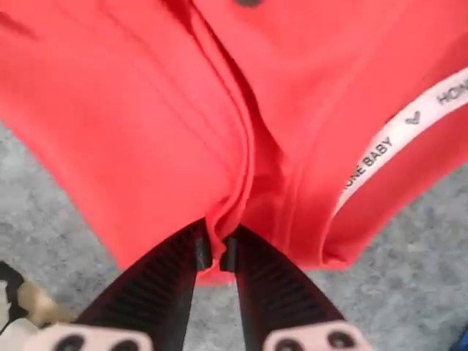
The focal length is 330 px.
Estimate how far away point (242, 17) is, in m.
0.098
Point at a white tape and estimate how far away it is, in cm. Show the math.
Position in the image: (395, 142)
Opposite edges: (385, 123), (404, 146)
Size in the image = √((404 − 385)² + (146 − 123)²) = 30 px
True size ≈ 1.1 cm
Distance = focal length × true size / size in the image = 330 × 1.1 / 30 = 12.1 cm
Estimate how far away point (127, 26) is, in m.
0.102
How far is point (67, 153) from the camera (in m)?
0.117
